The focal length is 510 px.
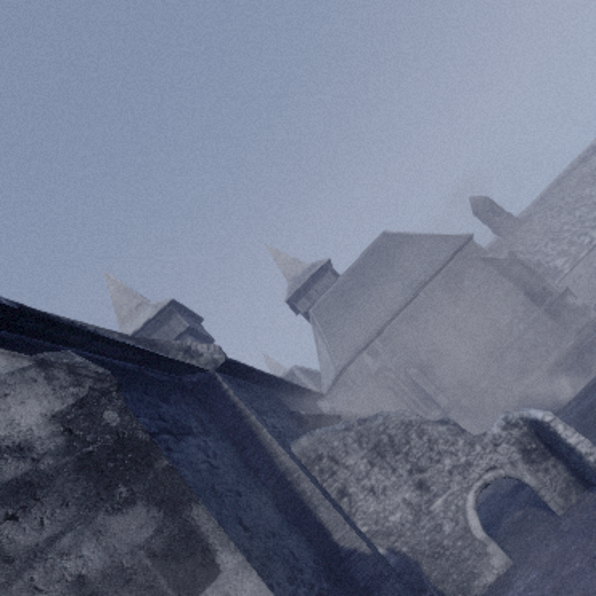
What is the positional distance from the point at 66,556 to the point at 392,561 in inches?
347

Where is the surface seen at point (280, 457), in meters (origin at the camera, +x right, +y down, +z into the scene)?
(-0.33, 3.29, 10.65)

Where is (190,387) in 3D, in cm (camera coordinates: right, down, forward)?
(-230, 197, 1139)

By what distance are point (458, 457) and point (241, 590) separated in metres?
8.04

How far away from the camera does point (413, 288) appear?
27.1 metres

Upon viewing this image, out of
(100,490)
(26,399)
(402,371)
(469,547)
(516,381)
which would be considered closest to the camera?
(100,490)

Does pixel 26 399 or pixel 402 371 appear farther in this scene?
pixel 402 371

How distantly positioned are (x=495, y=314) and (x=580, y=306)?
3927mm

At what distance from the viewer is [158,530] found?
10.8 feet

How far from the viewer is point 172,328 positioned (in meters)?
25.5

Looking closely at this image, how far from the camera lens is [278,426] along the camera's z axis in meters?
12.3

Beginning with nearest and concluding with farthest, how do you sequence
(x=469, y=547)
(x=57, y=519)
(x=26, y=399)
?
(x=57, y=519), (x=26, y=399), (x=469, y=547)

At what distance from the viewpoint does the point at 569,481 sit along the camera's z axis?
9639 mm

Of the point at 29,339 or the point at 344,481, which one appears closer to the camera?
the point at 29,339

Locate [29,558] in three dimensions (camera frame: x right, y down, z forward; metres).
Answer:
(-1.46, 1.43, 2.92)

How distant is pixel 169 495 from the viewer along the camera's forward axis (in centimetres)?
349

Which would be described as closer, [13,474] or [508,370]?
[13,474]

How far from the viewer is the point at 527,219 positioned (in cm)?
4283

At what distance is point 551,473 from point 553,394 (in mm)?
11963

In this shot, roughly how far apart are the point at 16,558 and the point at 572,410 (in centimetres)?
1630

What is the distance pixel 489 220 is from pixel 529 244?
4512mm

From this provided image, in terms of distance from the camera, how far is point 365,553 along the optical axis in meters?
9.87

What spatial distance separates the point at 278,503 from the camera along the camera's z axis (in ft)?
33.7
